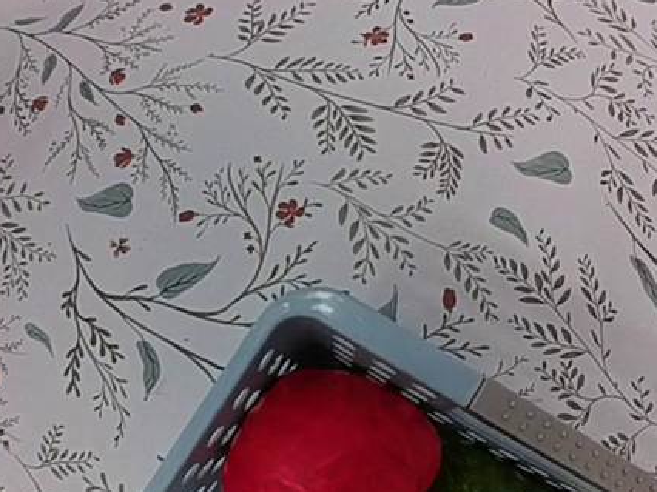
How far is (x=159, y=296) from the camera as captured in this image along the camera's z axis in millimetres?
241

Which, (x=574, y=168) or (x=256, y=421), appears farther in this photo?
(x=574, y=168)

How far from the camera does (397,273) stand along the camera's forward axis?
0.783 feet

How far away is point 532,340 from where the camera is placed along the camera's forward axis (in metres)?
0.227

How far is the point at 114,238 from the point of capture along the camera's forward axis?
250 millimetres

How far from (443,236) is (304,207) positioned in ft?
0.220

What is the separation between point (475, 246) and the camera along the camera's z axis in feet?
0.790

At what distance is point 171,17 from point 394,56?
0.446 feet

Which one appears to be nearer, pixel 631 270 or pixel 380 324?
pixel 380 324

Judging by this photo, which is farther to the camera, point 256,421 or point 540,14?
point 540,14

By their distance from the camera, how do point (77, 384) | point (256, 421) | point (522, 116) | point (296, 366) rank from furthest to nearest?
1. point (522, 116)
2. point (77, 384)
3. point (296, 366)
4. point (256, 421)

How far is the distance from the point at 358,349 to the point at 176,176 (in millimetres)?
150

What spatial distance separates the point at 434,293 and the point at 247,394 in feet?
0.351

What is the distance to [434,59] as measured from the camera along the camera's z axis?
27.1 cm

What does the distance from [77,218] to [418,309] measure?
0.179 m

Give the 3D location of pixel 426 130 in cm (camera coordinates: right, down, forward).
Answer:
(4.9, -5.9, 25.9)

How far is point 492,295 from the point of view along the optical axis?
234 millimetres

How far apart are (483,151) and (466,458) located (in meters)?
0.149

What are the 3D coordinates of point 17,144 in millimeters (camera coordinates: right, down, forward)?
(-184, -61, 271)

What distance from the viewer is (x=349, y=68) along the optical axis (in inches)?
10.68

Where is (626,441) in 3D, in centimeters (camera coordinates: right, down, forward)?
(14.2, 9.2, 21.0)

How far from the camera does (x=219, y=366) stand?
23.0cm

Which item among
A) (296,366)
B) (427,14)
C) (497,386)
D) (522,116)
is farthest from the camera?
(427,14)
